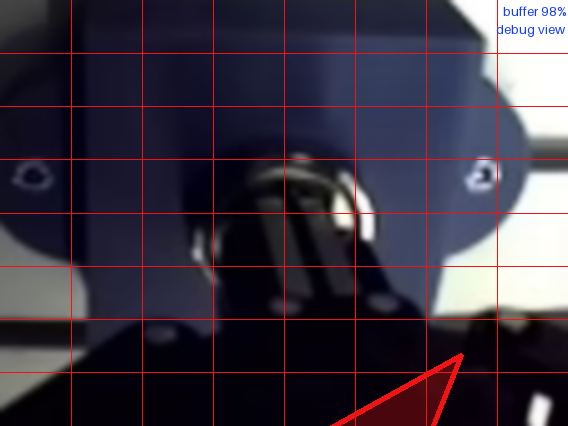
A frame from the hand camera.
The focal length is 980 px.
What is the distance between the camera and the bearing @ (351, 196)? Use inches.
7.2 inches
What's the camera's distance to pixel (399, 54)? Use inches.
7.0 inches
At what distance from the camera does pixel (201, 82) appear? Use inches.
6.8 inches
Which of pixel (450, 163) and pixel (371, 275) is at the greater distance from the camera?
pixel (450, 163)
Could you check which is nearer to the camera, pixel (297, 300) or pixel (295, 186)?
pixel (297, 300)
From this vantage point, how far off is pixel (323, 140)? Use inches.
7.2 inches
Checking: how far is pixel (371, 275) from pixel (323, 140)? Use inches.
1.3 inches
